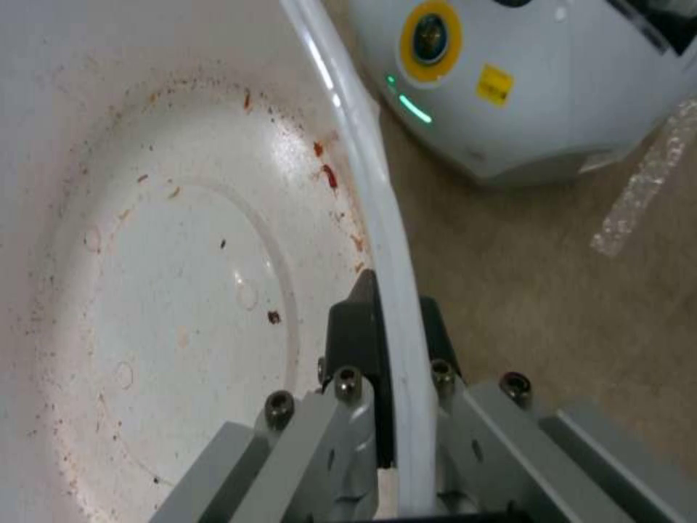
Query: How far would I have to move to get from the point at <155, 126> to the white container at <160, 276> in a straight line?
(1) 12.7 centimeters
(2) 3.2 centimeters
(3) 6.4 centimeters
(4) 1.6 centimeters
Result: 3
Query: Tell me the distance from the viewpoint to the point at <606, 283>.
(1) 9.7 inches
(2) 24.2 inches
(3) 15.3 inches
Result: 2
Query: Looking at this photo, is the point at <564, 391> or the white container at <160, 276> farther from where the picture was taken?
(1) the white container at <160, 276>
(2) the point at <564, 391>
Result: 2
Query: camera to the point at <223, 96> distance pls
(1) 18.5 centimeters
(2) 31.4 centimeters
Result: 1
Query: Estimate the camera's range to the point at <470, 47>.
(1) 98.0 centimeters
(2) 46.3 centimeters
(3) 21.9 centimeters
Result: 2
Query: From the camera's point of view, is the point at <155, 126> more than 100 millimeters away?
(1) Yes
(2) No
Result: 1
